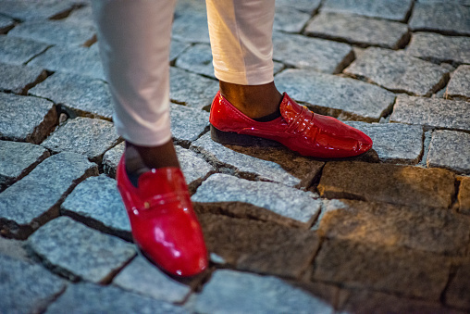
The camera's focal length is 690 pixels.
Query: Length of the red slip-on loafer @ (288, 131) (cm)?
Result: 27.6cm
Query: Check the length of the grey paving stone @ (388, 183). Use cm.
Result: 21.9cm
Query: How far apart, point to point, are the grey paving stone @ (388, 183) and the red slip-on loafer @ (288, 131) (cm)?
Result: 18.6cm
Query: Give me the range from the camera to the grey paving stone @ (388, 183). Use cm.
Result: 111.5cm
